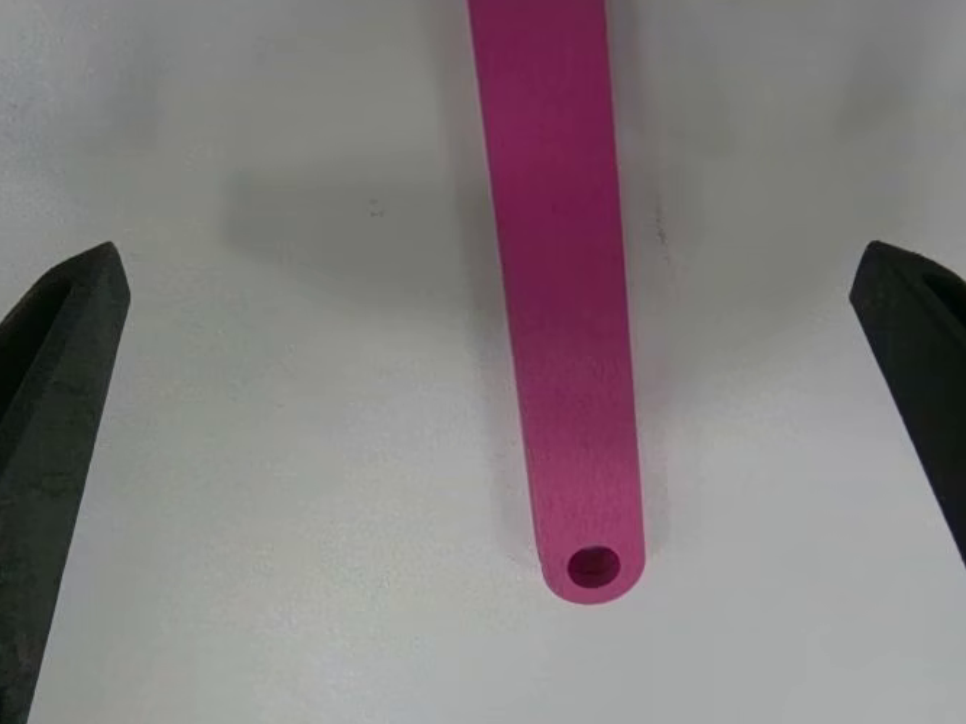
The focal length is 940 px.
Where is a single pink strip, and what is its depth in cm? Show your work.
Location: (551, 191)
Opposite edges: (493, 205), (619, 194)
Apparent size = sqrt((619 - 493)**2 + (205 - 194)**2) = 126 px
Real size ~ 1.8 cm
Distance from the camera = focal length * real size / apparent size = 940 * 1.8 / 126 = 13.4 cm
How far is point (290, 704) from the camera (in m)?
0.180
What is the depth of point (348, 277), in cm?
14.5
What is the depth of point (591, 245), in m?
0.137
